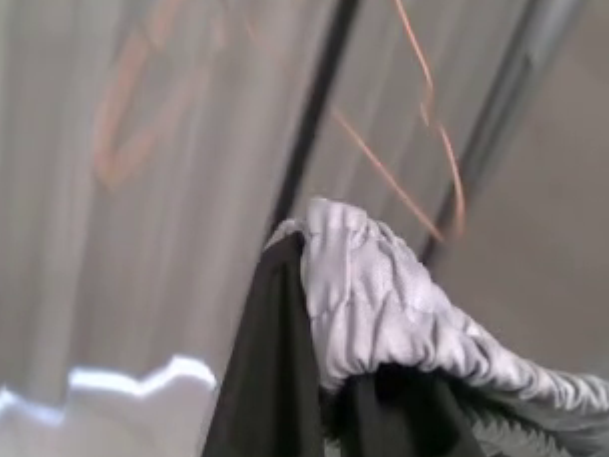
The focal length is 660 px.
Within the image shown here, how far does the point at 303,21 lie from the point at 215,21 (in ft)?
0.639

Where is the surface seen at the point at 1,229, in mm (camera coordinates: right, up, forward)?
(-556, -2, 1152)

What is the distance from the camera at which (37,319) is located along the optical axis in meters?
1.286

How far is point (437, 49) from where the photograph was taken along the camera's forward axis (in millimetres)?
1605

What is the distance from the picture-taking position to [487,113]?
1.696m

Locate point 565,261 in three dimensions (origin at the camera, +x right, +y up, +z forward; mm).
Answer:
(574, -76, 1467)

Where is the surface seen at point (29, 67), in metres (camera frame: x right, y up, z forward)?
(-0.458, 0.268, 1.065)

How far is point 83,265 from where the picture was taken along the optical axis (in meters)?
1.295

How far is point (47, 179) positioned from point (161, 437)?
0.631m

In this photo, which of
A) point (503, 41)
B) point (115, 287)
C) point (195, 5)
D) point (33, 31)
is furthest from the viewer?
point (503, 41)

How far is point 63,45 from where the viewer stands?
1.085m

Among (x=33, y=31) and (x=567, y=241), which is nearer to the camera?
(x=33, y=31)

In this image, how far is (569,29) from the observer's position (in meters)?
1.456

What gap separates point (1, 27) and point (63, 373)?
0.726 meters

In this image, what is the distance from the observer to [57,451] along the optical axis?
128.6 cm

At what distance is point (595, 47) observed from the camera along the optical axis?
4.624ft

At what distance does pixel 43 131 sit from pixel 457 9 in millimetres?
985

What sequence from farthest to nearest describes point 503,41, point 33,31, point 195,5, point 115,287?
point 503,41 → point 115,287 → point 195,5 → point 33,31

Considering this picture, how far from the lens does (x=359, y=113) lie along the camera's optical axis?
1530mm

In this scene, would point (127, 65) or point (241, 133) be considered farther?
point (241, 133)

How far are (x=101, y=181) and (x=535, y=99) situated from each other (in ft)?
3.202

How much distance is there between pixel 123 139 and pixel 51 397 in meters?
0.595
